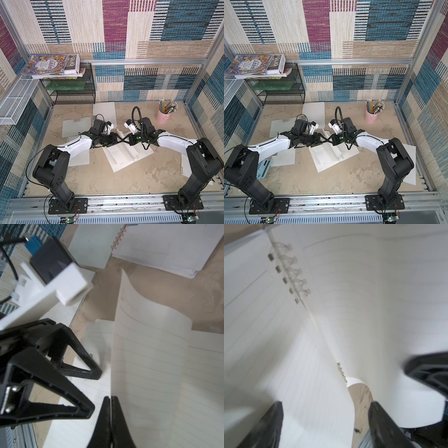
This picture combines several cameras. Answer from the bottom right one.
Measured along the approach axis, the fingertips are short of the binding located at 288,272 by 5.9 centimetres.
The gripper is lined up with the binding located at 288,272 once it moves 3.1 centimetres left and 7.2 centimetres up.
